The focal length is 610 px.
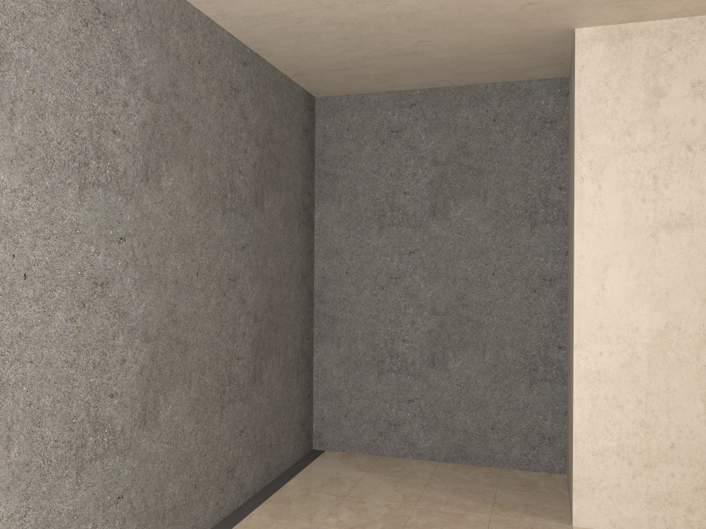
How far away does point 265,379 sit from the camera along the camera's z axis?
141 inches

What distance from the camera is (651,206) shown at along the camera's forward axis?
2.96m

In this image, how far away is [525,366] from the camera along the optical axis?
3.90 meters

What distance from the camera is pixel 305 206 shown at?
13.7 feet

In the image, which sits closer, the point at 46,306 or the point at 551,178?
the point at 46,306

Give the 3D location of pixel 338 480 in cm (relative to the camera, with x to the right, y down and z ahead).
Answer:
(-9, 131, 369)

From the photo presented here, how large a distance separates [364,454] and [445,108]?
2413mm

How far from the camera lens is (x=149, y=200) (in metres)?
2.53

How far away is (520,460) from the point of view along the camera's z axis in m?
3.91

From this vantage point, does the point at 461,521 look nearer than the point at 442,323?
Yes

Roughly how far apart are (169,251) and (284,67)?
1.59 meters

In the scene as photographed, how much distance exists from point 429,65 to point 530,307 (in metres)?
1.63

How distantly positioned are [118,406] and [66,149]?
979 millimetres

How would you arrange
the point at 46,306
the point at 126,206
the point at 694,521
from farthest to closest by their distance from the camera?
the point at 694,521
the point at 126,206
the point at 46,306

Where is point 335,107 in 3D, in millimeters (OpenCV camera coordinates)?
(-124, -1108, 4299)

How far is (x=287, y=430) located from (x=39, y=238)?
2310 millimetres

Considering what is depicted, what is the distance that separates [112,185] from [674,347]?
8.59 ft

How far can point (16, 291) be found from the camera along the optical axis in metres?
1.89

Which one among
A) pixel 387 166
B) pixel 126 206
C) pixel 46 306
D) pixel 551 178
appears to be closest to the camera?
pixel 46 306

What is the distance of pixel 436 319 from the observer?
4.07m

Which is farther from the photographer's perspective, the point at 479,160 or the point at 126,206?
the point at 479,160

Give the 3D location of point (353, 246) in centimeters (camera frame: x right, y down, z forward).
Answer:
(0, -13, 425)

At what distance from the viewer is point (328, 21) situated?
3.00 m
